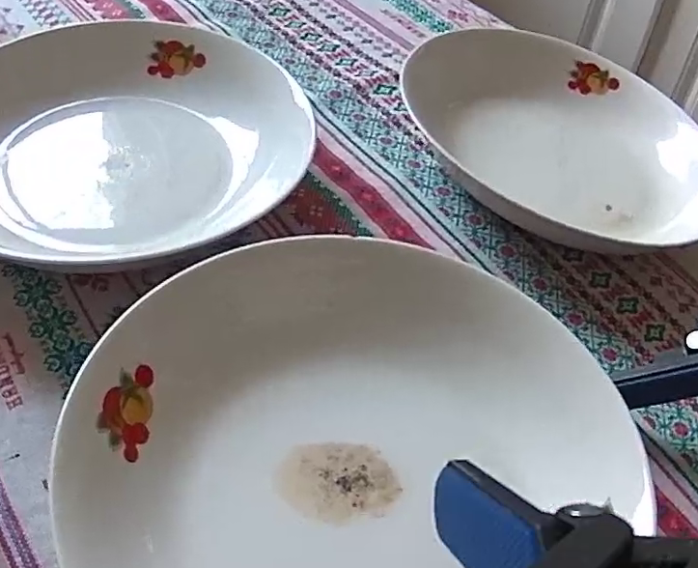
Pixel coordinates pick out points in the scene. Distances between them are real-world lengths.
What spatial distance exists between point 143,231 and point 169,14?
0.206 metres

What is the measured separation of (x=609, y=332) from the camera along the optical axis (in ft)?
0.975

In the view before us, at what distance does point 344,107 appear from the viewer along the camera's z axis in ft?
1.237

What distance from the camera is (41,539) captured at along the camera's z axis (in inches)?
7.70

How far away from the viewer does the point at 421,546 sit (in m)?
0.215

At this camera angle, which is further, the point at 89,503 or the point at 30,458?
the point at 30,458

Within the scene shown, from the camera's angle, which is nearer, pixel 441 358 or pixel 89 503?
pixel 89 503

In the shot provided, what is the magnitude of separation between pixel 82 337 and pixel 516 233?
0.647ft

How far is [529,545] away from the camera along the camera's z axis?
10.9 cm

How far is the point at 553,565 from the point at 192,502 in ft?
0.468

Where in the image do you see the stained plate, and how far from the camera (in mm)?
(351, 420), 241 mm

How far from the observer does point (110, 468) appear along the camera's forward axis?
0.199m

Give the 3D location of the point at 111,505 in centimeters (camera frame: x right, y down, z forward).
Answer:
(-6.6, 6.4, 19.0)

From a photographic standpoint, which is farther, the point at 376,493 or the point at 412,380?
the point at 412,380

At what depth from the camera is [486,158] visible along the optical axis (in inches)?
14.30

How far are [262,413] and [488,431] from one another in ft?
0.260

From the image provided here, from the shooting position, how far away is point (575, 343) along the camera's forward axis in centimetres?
24.4

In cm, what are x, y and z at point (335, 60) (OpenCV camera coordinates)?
(-0.5, -13.2, 41.3)
